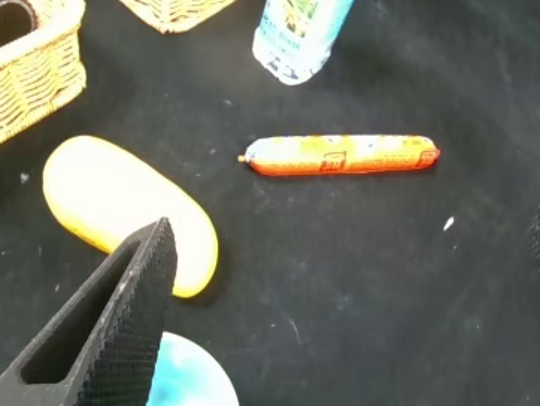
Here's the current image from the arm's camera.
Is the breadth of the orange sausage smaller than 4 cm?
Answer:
Yes
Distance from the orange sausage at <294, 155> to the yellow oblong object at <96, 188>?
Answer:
14.1 cm
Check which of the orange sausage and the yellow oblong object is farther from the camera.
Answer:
The orange sausage
